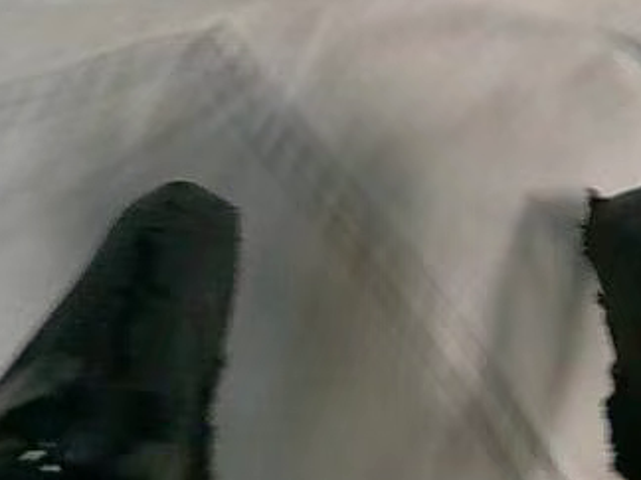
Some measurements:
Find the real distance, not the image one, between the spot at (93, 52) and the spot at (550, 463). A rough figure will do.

Straight line: 12 cm.

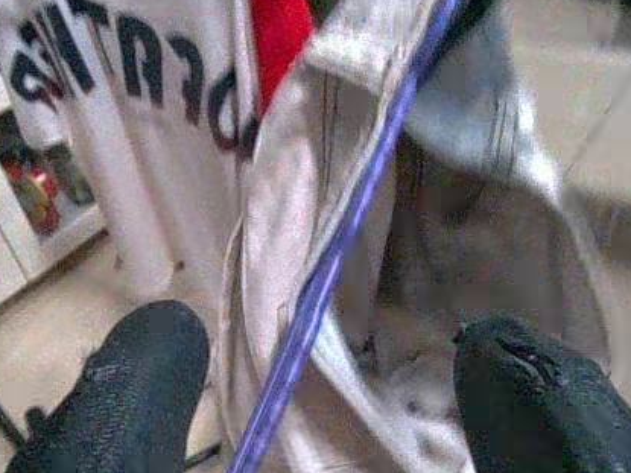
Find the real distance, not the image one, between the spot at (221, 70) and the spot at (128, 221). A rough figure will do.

Straight line: 28 cm.

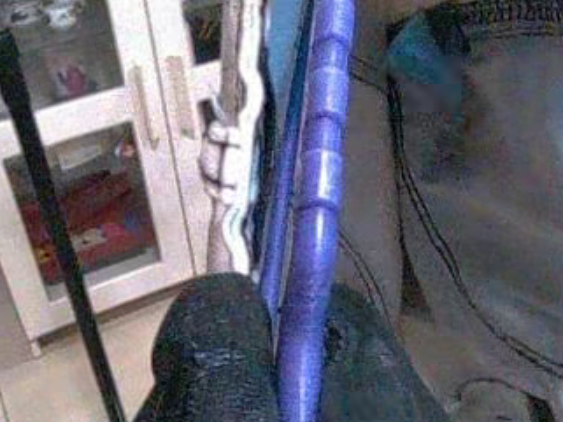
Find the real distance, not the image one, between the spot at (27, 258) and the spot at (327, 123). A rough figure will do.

Straight line: 117 cm.

